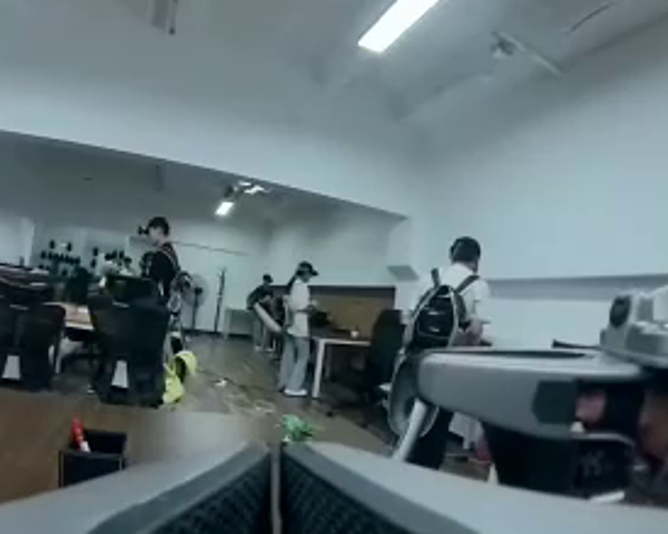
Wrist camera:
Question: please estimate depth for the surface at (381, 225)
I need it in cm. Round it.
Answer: The surface at (381, 225) sits about 506 cm away.

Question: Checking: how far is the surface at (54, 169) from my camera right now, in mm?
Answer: Around 4133 mm.

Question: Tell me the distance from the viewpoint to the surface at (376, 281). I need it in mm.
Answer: It's roughly 4658 mm from the lens.

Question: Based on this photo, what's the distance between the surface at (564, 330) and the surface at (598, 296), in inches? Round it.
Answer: Just about 14 in.

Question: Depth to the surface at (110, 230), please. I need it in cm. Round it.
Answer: Approximately 455 cm.

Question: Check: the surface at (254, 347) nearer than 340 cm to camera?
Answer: no

